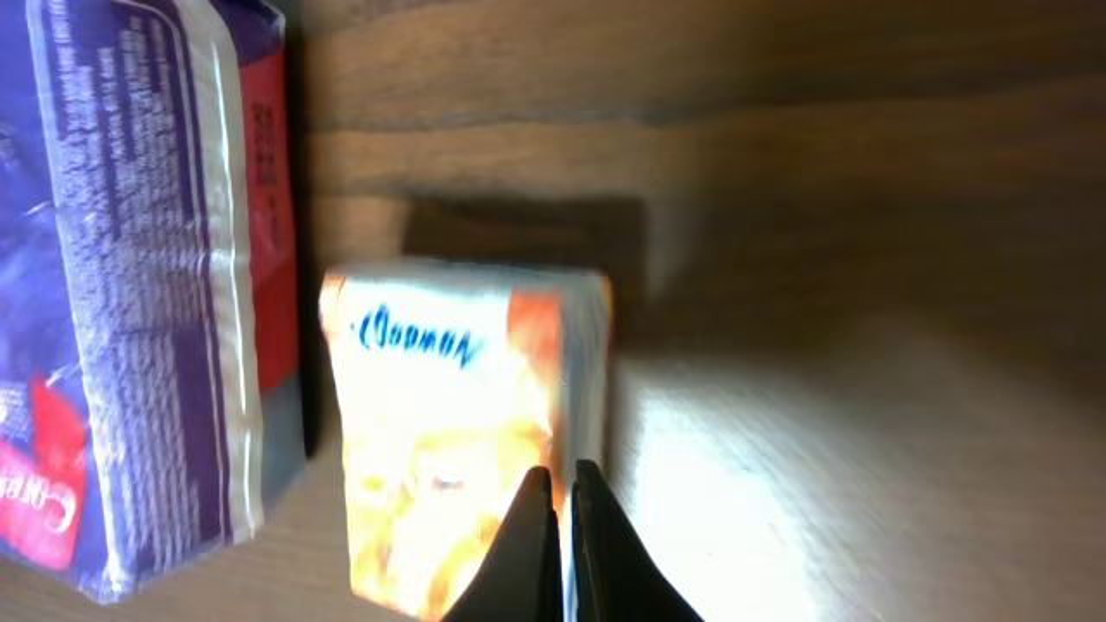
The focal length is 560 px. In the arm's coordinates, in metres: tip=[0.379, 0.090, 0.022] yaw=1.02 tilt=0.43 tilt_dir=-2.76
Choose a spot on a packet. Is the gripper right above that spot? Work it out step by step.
Packet: at (467, 342)
Where the gripper would land: (597, 442)
Offset right in the picture ~ -0.017 m
Offset up in the picture ~ 0.027 m
Picture right, in the arm's axes = (cos(yaw), sin(yaw)) = (cos(1.02), sin(1.02)) = (0.523, 0.852)
Picture up, in the arm's axes = (-sin(yaw), cos(yaw)) = (-0.852, 0.523)
Move = offset right * picture right + offset up * picture up = -0.017 * (0.523, 0.852) + 0.027 * (-0.852, 0.523) = (-0.032, 0.000) m
Target = tip + move = (0.379, 0.090) + (-0.032, 0.000) = (0.347, 0.090) m
Length of the move = sqrt((-0.032)**2 + 0.000**2) = 0.032 m
Lined up (within 0.02 m)? 0.032 >= 0.02, so no
